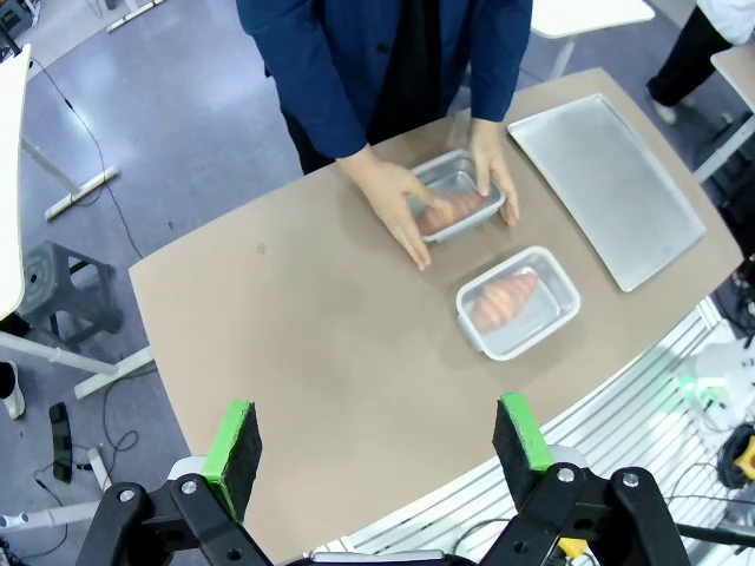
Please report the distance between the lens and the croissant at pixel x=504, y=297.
66.4 cm
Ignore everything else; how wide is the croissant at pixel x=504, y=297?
7.0 cm
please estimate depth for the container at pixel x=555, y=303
69.6 cm
